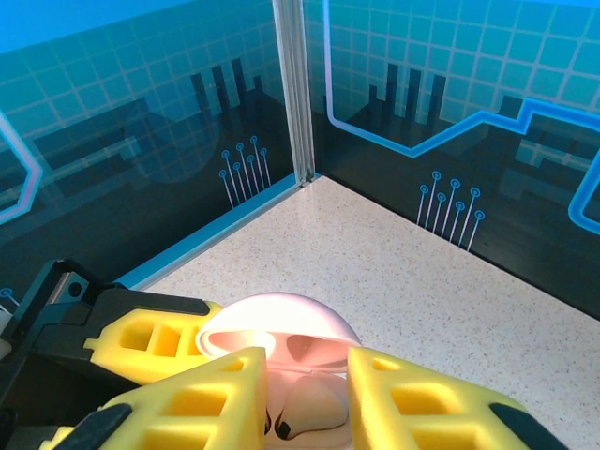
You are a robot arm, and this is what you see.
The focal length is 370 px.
Operator: depth from camera for point <447, 206>
In centimeters, please.
Robot: roughly 67.1 centimeters
Operator: Point <382, 143> or point <29, 367>: which one is nearer the camera?
Robot: point <29, 367>
Operator: Camera-to-point <553, 292> range? In centimeters, please.
Robot: roughly 59.4 centimeters
